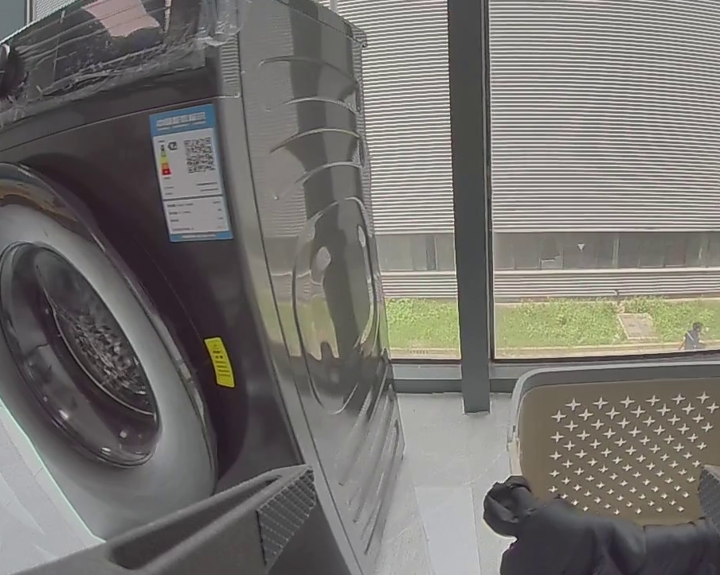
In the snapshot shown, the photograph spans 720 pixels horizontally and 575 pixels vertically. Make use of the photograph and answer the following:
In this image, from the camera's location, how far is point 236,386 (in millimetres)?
420

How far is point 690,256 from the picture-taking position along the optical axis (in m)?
0.803

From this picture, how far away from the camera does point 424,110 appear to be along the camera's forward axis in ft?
2.827

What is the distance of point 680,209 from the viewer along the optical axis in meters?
0.770

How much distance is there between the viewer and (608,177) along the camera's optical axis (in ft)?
2.635

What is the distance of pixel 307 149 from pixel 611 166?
71.3cm

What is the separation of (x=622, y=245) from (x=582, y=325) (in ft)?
0.788

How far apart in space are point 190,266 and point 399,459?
0.646 meters

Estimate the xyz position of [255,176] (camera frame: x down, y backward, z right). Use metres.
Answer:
(-0.095, -0.364, -0.094)

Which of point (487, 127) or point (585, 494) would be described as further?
point (487, 127)

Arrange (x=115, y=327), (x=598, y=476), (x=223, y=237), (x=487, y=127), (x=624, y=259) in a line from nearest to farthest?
(x=223, y=237)
(x=115, y=327)
(x=598, y=476)
(x=487, y=127)
(x=624, y=259)

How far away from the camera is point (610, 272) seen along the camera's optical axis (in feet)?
2.912

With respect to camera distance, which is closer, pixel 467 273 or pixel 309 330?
pixel 309 330

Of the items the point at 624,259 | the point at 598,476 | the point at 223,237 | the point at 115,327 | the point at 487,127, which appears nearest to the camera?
the point at 223,237

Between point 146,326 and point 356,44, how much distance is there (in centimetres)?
48.6

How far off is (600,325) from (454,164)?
23.27 inches

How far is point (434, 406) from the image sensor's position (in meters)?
1.027

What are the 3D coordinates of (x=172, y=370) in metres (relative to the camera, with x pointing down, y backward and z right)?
(0.073, -0.376, -0.171)

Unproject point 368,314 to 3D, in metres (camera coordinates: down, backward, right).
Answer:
(0.043, -0.673, 0.013)

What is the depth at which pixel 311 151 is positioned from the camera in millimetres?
471

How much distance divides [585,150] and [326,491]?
83.6 cm

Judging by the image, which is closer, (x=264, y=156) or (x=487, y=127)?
(x=264, y=156)

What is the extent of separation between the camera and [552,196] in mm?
863
